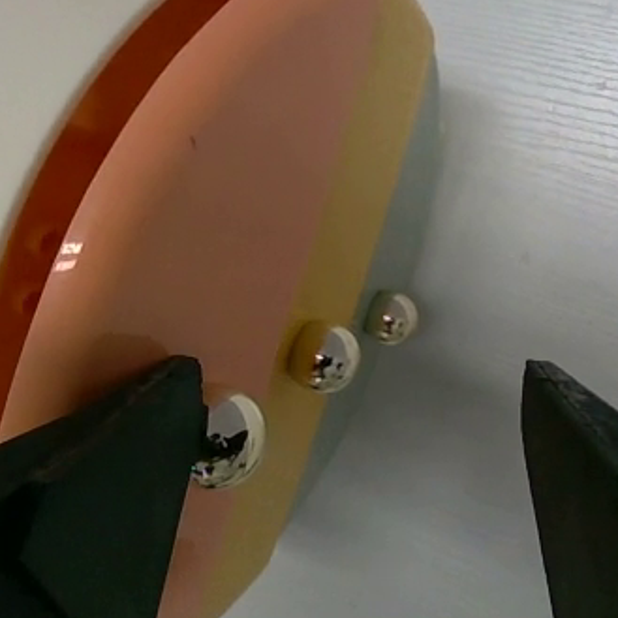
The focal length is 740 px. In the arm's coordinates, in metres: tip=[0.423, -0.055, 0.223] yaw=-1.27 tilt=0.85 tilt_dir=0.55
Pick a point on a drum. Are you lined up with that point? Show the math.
Drum: at (23, 61)
Where the gripper would land if lowered straight down: (494, 297)
Gap right in the image ~ -0.049 m
Gap up in the image ~ 0.058 m
Image right, in the arm's axes = (cos(yaw), sin(yaw)) = (cos(-1.27), sin(-1.27)) = (0.296, -0.955)
Image up, in the arm's axes = (-sin(yaw), cos(yaw)) = (0.955, 0.296)
Move = gap right * image right + gap up * image up = -0.049 * (0.296, -0.955) + 0.058 * (0.955, 0.296) = (0.041, 0.064) m
New position = tip + move = (0.423, -0.055) + (0.041, 0.064) = (0.464, 0.009) m
Distance to move = sqrt(0.041**2 + 0.064**2) = 0.076 m
Lined up (within 0.02 m)? 0.076 >= 0.02, so no
